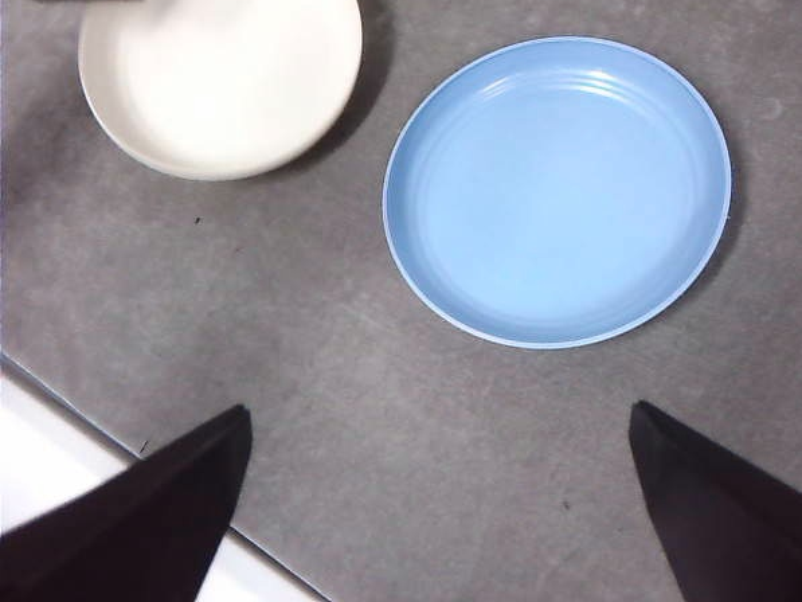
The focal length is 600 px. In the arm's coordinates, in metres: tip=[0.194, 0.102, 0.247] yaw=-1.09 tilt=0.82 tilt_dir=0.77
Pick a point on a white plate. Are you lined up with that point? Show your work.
White plate: pixel (222, 66)
Where the gripper would land, going straight down: (561, 493)
Offset right in the image ≈ -0.234 m
Offset up in the image ≈ 0.311 m
Image right, in the arm's axes = (cos(yaw), sin(yaw)) = (cos(-1.09), sin(-1.09)) = (0.462, -0.887)
Image up, in the arm's axes = (-sin(yaw), cos(yaw)) = (0.887, 0.462)
Move = offset right · image right + offset up · image up = -0.234 · (0.462, -0.887) + 0.311 · (0.887, 0.462) = (0.168, 0.351) m
New position = tip + move = (0.194, 0.102) + (0.168, 0.351) = (0.362, 0.453) m
Distance to move = √(0.168² + 0.351²) = 0.389 m
Lined up (within 0.02 m)? 0.389 ≥ 0.02, so no
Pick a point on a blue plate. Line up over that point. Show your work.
Blue plate: pixel (558, 186)
Where the gripper would land, going straight down: (561, 493)
Offset right in the image ≈ 0.012 m
Offset up in the image ≈ 0.178 m
Image right, in the arm's axes = (cos(yaw), sin(yaw)) = (cos(-1.09), sin(-1.09)) = (0.462, -0.887)
Image up, in the arm's axes = (-sin(yaw), cos(yaw)) = (0.887, 0.462)
Move = offset right · image right + offset up · image up = 0.012 · (0.462, -0.887) + 0.178 · (0.887, 0.462) = (0.163, 0.072) m
New position = tip + move = (0.194, 0.102) + (0.163, 0.072) = (0.357, 0.174) m
Distance to move = √(0.163² + 0.072²) = 0.178 m
Already lined up (within 0.02 m)? 0.178 ≥ 0.02, so no
